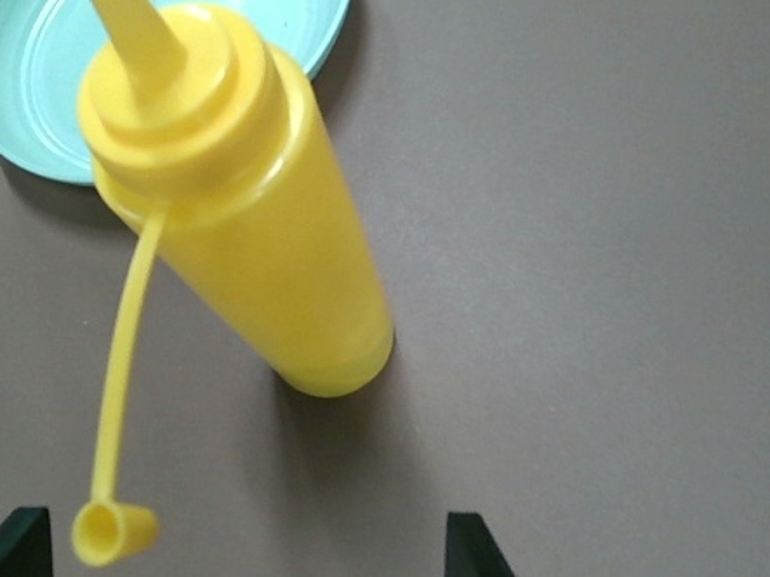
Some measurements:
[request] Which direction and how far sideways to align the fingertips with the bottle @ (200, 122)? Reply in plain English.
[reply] 0.3 inches left or so.
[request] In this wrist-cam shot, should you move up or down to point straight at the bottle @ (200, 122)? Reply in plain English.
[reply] Up, in the image.
